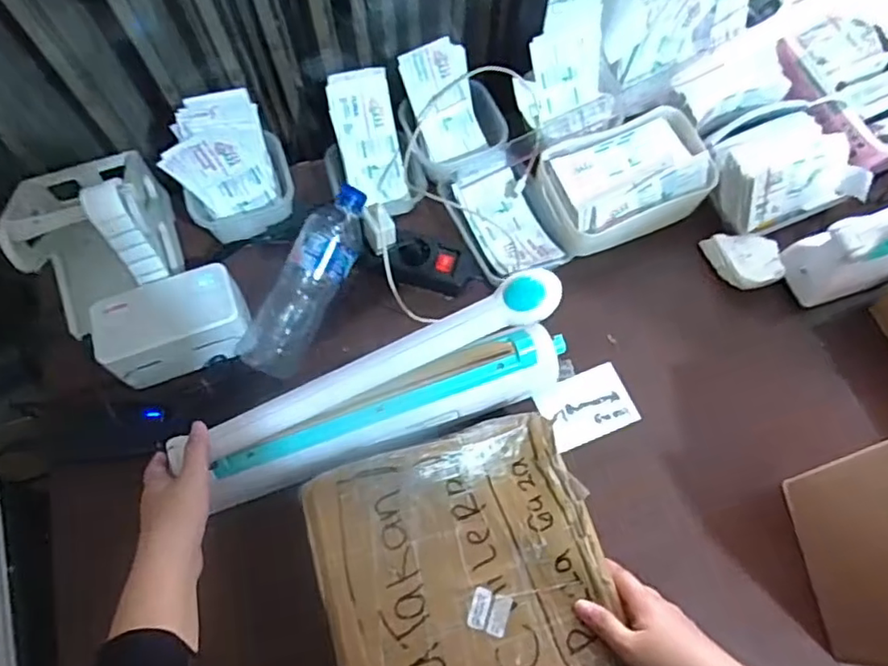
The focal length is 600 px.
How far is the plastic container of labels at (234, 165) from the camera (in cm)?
69.6
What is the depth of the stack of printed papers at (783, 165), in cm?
75.0
